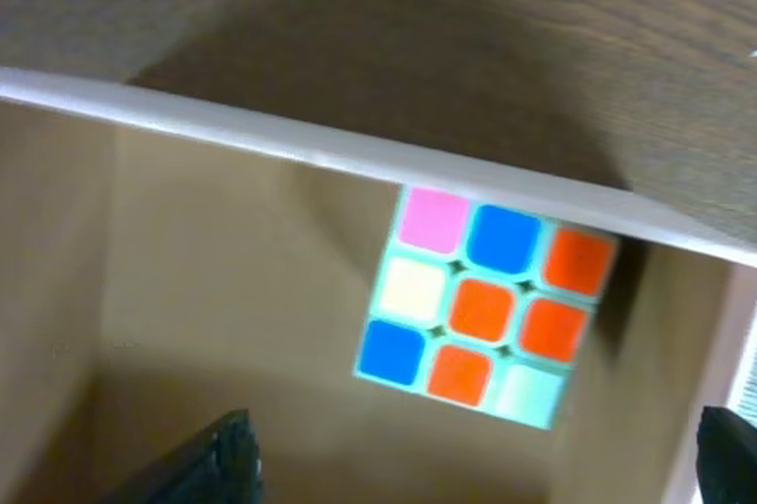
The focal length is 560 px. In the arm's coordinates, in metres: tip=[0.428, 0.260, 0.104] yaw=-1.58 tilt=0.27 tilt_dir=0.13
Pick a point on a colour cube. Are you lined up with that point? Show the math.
Colour cube: at (493, 273)
Where the gripper would land: (471, 336)
Offset right in the picture ≈ 0.006 m
Offset up in the picture ≈ 0.017 m
Picture right, in the arm's axes = (cos(yaw), sin(yaw)) = (cos(-1.58), sin(-1.58)) = (-0.009, -1.000)
Picture up, in the arm's axes = (-sin(yaw), cos(yaw)) = (1.000, -0.009)
Move = offset right × picture right + offset up × picture up = 0.006 × (-0.009, -1.000) + 0.017 × (1.000, -0.009) = (0.017, -0.006) m
Target = tip + move = (0.428, 0.260) + (0.017, -0.006) = (0.445, 0.254) m
Distance to move = √(0.017² + (-0.006)²) = 0.018 m
Lined up (within 0.02 m)? 0.018 < 0.02, so yes
